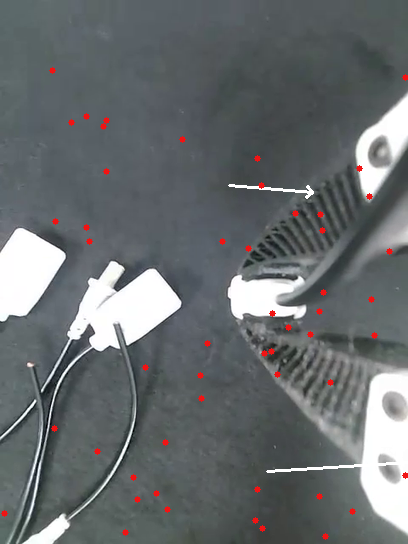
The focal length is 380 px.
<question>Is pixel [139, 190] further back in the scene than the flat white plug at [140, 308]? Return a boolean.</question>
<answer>True</answer>
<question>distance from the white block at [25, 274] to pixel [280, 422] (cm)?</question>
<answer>17.7 cm</answer>
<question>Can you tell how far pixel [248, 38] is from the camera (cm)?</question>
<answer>28.5 cm</answer>
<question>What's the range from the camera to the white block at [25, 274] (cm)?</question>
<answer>23.3 cm</answer>
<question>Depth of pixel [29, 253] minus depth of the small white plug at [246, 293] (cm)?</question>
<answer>10.8 cm</answer>
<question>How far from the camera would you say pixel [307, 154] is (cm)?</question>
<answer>26.5 cm</answer>
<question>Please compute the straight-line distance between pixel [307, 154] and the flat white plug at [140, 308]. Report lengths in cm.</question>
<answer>15.4 cm</answer>
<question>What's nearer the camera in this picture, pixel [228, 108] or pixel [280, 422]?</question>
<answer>Pixel [280, 422]</answer>
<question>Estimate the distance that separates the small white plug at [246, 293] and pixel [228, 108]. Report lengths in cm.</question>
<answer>19.0 cm</answer>
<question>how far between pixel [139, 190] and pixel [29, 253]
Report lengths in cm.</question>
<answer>8.1 cm</answer>
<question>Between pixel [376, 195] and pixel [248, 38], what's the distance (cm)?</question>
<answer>26.1 cm</answer>
